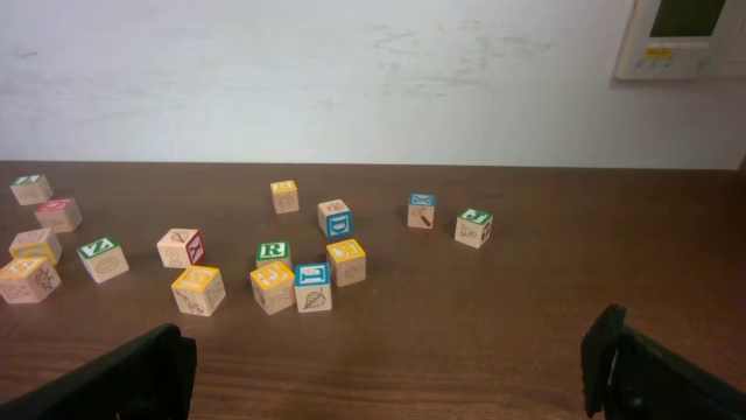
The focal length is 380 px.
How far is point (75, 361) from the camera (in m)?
0.295
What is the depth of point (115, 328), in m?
0.324
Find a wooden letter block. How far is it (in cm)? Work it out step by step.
Pixel: (29, 278)
Opposite edges: (30, 258), (30, 302)
Apparent span = 302 - 258 = 44 px
Physical span ≈ 4.1 cm
Distance from the camera = focal length · physical span / apparent span = 380 · 4.1 / 44 = 35.4 cm
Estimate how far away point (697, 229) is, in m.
0.463
